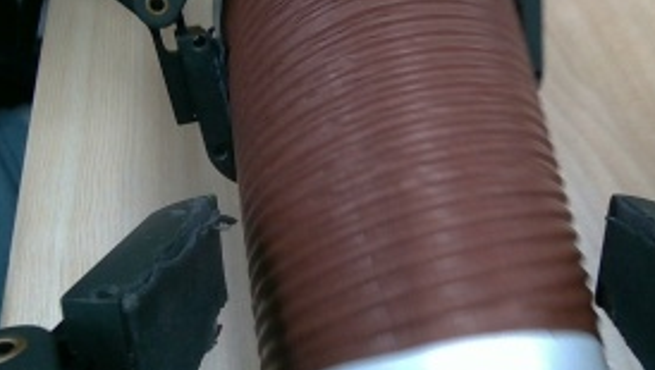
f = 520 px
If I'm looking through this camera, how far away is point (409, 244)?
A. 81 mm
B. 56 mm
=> A
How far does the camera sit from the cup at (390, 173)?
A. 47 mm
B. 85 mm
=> B
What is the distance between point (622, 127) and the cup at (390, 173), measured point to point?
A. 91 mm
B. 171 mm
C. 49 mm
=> B
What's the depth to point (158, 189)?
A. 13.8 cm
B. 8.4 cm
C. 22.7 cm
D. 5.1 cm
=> C
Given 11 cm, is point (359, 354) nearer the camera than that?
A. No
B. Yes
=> B
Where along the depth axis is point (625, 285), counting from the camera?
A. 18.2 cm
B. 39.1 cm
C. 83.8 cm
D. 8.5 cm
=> D
